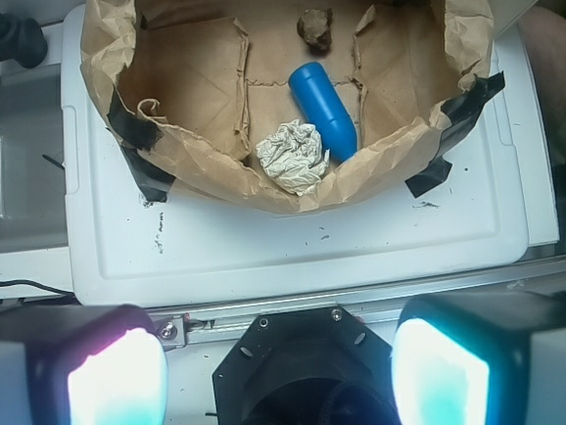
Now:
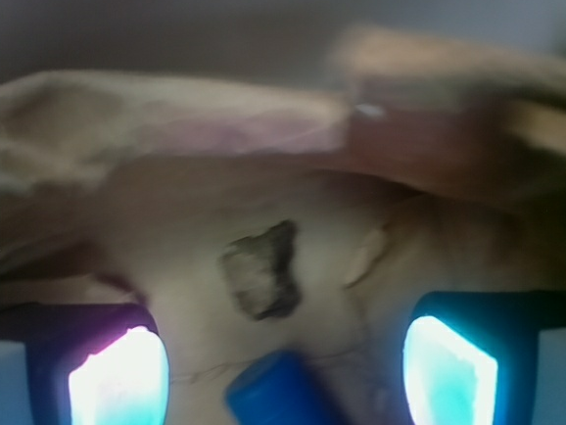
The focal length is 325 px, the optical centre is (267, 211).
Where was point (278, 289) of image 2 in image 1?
[328, 26]
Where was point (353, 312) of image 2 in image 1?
[356, 54]
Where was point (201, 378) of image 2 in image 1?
[278, 81]
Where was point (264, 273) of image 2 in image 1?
[323, 18]
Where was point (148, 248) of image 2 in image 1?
[256, 17]
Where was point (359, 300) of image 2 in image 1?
[360, 47]
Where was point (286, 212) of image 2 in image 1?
[329, 8]
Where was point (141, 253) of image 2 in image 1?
[252, 19]
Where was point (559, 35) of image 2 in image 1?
out of view
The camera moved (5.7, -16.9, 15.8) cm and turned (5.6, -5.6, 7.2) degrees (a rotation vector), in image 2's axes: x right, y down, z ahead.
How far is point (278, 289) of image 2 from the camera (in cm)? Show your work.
In image 1: (328, 26)
Lens distortion: small
With the camera's turn undone = (328, 26) rotated by (-5.6, 5.6, -7.2) degrees = (336, 55)
Shift in y = 55 - 289 = -234 px
Pixels from centre = 55 - 211 = -156 px
Depth = (focal length · move down - pixels from centre · move ahead) / shift = (325 · (-16.9) - (-156) · 15.8) / (-234) = (-5492.5 - (-2464.8)) / (-234) = -3027.7 / (-234) = 12.9 cm
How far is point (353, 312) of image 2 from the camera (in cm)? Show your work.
In image 1: (356, 54)
Lens distortion: small
With the camera's turn undone = (356, 54) rotated by (-5.6, 5.6, -7.2) degrees = (368, 76)
Shift in y = 76 - 312 = -236 px
Pixels from centre = 76 - 211 = -135 px
Depth = (focal length · move down - pixels from centre · move ahead) / shift = (325 · (-16.9) - (-135) · 15.8) / (-236) = (-5492.5 - (-2133)) / (-236) = -3359.5 / (-236) = 14.2 cm
